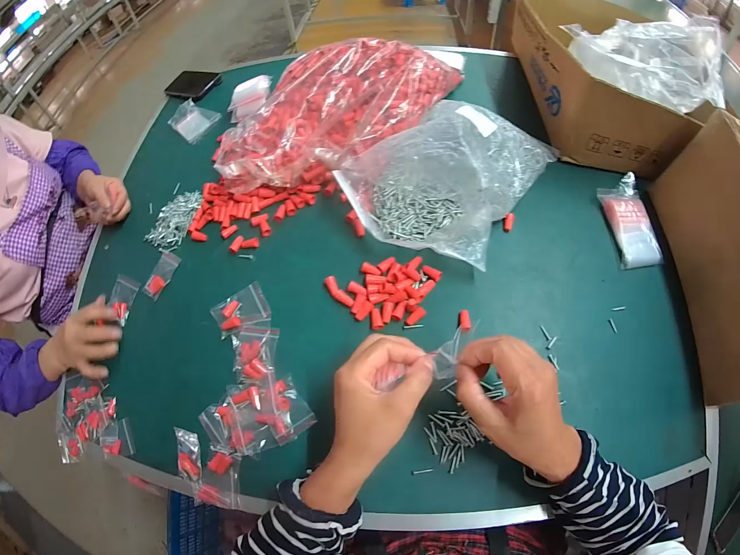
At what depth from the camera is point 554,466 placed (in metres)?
0.22

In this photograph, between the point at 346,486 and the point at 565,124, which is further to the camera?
the point at 565,124

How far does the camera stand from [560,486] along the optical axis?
0.22 metres

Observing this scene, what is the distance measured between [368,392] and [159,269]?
14.33 inches

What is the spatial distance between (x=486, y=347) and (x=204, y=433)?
32.6 centimetres

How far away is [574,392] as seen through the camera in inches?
12.35

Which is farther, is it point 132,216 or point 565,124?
point 132,216

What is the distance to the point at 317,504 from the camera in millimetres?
246

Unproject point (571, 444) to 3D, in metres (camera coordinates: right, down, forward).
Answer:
(0.164, 0.138, 0.222)

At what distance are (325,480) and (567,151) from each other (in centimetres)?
50.6

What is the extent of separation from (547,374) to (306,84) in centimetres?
47.9

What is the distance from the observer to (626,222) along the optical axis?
1.181ft

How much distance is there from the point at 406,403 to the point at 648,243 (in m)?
0.39

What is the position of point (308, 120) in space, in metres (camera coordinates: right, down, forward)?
(-0.087, -0.217, 0.435)

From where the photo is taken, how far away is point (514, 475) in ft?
0.94

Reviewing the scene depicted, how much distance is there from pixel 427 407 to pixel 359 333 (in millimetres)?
108

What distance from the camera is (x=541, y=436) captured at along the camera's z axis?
217 millimetres

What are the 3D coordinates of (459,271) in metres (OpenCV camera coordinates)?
(0.103, -0.008, 0.387)

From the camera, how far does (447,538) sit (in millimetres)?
299

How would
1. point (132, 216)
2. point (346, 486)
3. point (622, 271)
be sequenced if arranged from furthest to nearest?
point (132, 216) > point (622, 271) > point (346, 486)

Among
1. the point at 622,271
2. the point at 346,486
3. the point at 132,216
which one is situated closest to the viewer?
the point at 346,486

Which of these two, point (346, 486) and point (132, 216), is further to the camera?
point (132, 216)

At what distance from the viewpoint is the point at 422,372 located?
267 mm
